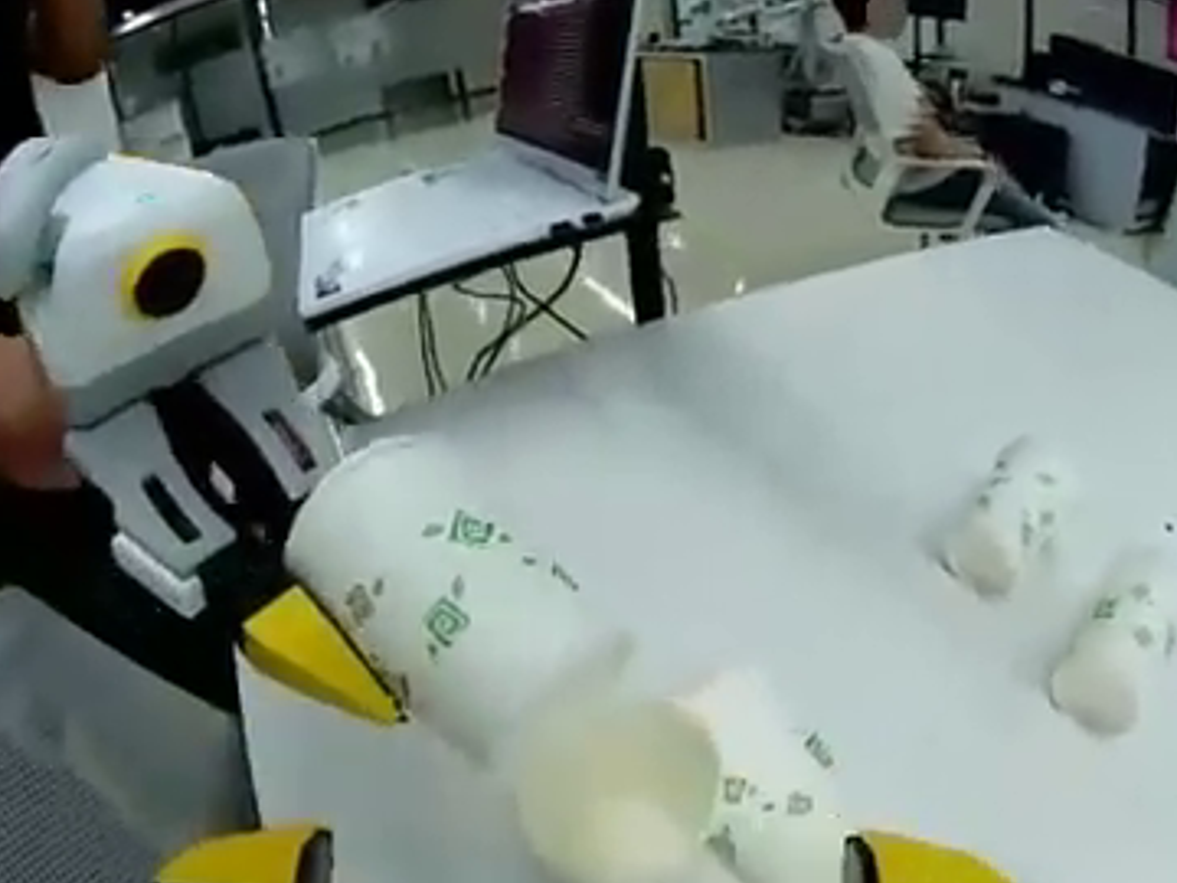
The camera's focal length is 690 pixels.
Vertical direction in the photo, the monitor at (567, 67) to the white paper cup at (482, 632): down.
The white paper cup is the target; the vertical direction the laptop needs to travel in the image is down.
depth from camera, the white paper cup vs the laptop: closer
toward the monitor, the camera-relative depth direction for the white paper cup: farther
